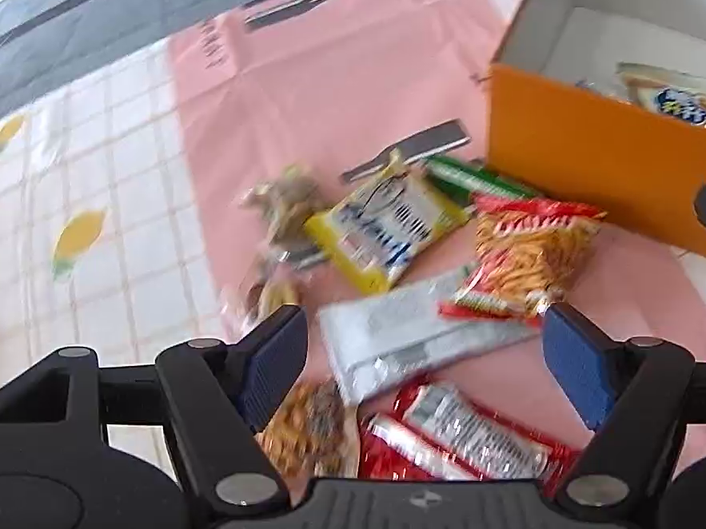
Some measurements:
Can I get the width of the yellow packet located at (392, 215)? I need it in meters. About 0.080 metres.
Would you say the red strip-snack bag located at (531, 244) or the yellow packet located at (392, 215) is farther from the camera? The yellow packet.
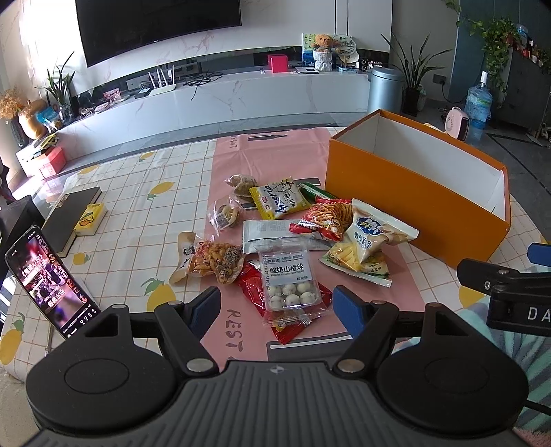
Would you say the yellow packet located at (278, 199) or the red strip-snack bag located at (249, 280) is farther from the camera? The yellow packet.
